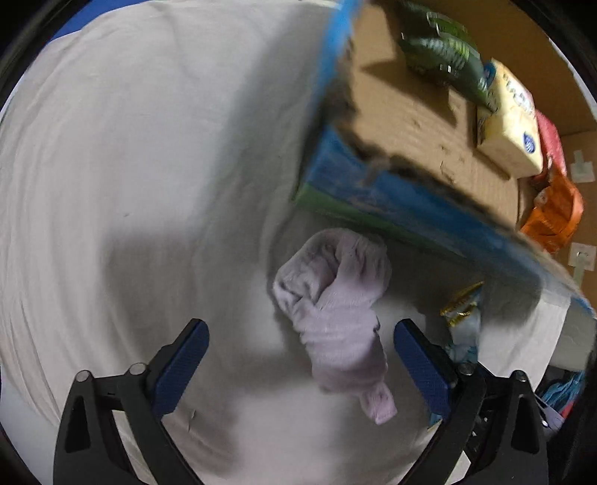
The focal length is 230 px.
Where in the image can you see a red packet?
(550, 138)

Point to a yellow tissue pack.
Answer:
[511,119]

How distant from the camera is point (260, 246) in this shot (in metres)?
0.108

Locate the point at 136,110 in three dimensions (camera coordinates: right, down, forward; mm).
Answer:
(-103, -88, 95)

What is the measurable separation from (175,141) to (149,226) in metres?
0.047

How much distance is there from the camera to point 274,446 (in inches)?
4.46

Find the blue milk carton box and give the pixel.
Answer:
(392, 202)

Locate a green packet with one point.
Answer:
[444,52]

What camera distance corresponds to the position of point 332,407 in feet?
0.384

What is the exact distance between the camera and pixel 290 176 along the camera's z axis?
0.363ft

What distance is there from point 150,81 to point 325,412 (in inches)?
9.55

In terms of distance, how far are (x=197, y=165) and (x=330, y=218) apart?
0.074 metres

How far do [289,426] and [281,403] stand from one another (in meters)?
0.022

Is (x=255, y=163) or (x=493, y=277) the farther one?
(x=493, y=277)

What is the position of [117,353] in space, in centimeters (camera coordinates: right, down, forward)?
(-11.3, 6.4, 9.6)

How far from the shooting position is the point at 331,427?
118mm

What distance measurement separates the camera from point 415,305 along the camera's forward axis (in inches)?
4.86

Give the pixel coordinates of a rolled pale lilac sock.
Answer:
(336,310)

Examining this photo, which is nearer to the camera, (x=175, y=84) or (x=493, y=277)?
(x=175, y=84)

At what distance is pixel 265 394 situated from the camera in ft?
0.367

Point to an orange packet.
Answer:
(556,213)

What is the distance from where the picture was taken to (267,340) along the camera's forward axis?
111 millimetres
